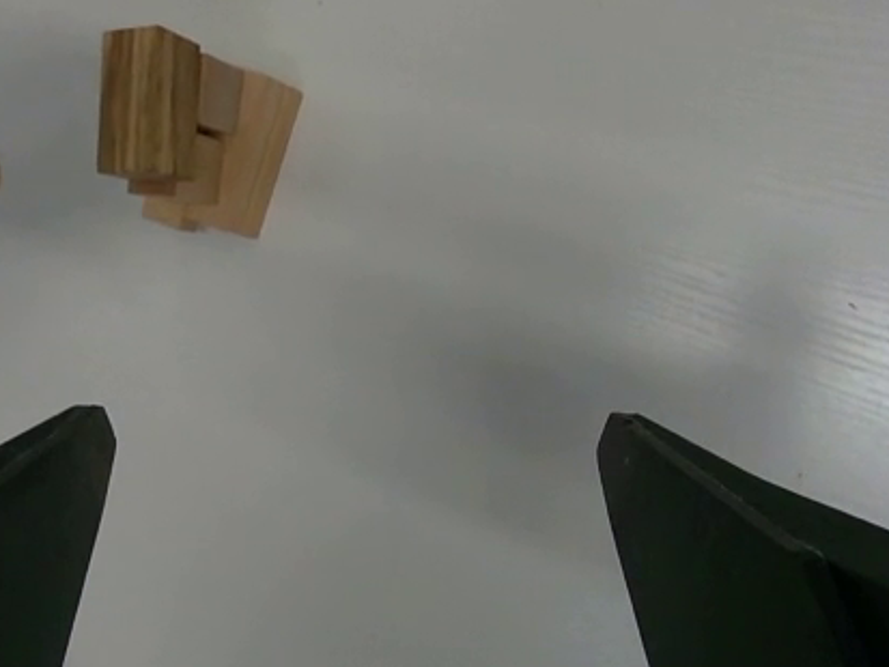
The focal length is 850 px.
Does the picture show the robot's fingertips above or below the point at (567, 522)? above
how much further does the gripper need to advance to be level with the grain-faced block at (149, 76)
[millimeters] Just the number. 216
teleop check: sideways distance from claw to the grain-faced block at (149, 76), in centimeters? left: 8.2
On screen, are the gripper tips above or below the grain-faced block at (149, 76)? below
